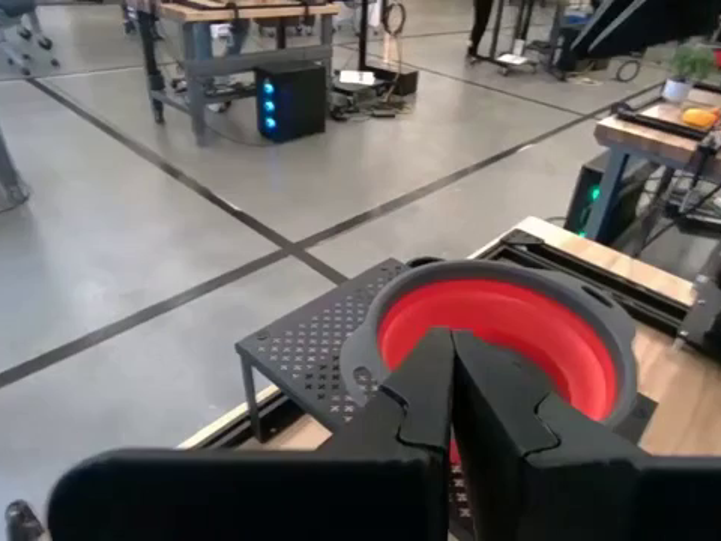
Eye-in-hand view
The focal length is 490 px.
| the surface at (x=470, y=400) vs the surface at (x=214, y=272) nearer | The surface at (x=470, y=400) |
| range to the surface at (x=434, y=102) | 4.6 meters |
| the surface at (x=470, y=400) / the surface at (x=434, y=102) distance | 4.9 meters |
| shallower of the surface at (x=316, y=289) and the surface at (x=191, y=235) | The surface at (x=316, y=289) |
